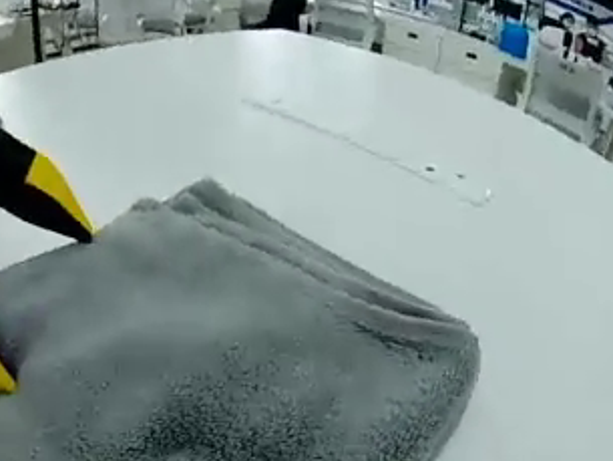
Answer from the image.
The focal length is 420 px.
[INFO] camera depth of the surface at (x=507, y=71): 2.24 m.
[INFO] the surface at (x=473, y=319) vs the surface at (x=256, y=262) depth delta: 0.05 m.
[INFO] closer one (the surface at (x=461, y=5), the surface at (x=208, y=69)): The surface at (x=208, y=69).
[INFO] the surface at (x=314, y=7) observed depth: 2.66 m.
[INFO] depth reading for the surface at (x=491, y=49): 2.59 m.
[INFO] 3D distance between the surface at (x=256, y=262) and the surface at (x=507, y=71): 2.61 m.
